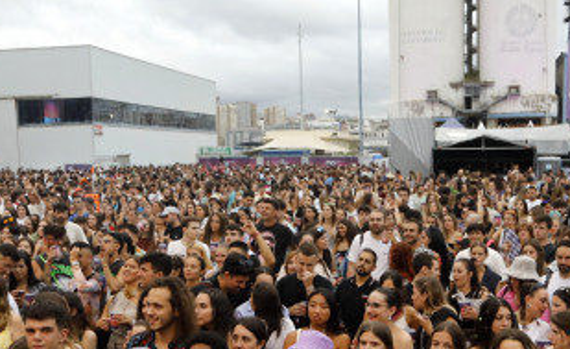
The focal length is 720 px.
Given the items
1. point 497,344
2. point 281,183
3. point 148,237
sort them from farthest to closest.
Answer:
point 281,183
point 148,237
point 497,344

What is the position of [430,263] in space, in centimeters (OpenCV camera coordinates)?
(131, 80, 641)

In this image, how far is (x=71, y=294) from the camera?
5.69m

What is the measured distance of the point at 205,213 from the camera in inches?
507

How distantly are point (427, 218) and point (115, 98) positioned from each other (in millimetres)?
39838

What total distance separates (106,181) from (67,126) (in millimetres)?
18741

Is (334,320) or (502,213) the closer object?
(334,320)

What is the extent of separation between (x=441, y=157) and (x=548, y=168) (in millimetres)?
4637

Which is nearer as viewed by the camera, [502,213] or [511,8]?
[502,213]

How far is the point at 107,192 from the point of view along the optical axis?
22440 mm

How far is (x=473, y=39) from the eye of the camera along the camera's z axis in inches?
2282

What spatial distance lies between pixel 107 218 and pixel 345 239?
6.58 m

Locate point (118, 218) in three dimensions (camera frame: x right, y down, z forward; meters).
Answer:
(-3.14, 0.87, 13.66)

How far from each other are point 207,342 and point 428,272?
9.26 ft

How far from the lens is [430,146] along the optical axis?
32406mm

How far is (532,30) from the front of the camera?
175 ft

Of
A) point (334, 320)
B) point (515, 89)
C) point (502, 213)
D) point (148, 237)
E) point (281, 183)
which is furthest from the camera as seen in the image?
point (515, 89)

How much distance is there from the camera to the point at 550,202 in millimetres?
14423

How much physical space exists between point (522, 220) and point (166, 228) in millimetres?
5521

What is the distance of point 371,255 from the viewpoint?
6801 mm

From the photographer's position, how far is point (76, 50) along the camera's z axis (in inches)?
1801

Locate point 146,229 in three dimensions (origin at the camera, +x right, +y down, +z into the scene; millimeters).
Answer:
(-1995, 820, 10399)

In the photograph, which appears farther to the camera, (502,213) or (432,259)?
(502,213)
